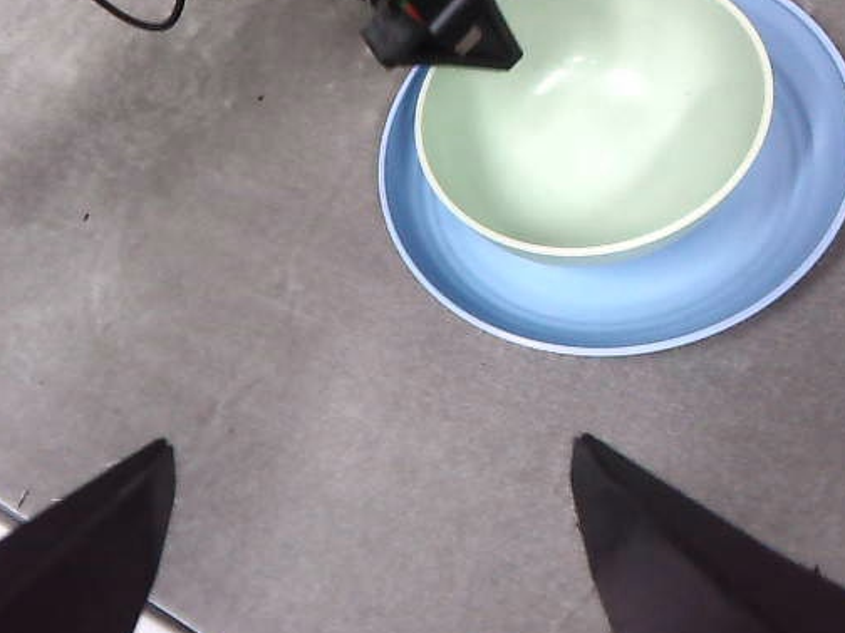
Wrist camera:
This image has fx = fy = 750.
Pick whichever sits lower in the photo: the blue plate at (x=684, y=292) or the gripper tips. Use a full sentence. In the photo, the gripper tips appear lower than the blue plate at (x=684, y=292).
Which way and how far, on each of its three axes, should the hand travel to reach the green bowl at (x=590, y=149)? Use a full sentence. Relative to the gripper's fingertips, the green bowl at (x=590, y=149) is positioned 0.102 m right, 0.001 m up and 0.248 m forward.
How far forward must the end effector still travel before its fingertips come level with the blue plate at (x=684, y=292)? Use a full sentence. Projected onto the approach axis, the distance from the fingertips to the blue plate at (x=684, y=292) comes to 0.187 m.
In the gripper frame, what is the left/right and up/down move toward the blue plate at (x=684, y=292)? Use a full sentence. To line the gripper up with the blue plate at (x=684, y=292) in its own frame, it should move 0.129 m right and 0.046 m down.
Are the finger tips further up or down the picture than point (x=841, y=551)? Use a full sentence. The finger tips are further up in the picture.
